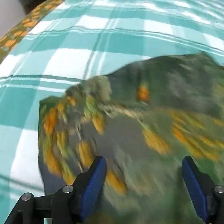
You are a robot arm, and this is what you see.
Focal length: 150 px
Query: So is the bed near column 120, row 38 further from the camera than 70 cm, would you say? (Y/N)
Result: N
Query: Tell me the distance between point column 190, row 89 and the bed near column 120, row 38. [centimetres]
Result: approximately 19.4 cm
Query: Depth reading at point column 147, row 196 (centimetres)?
Result: approximately 11.0 cm
Query: If you measured straight from point column 78, row 60 to point column 52, row 20 with a ruler, what would you get (centimetres)?
Result: approximately 24.3 cm
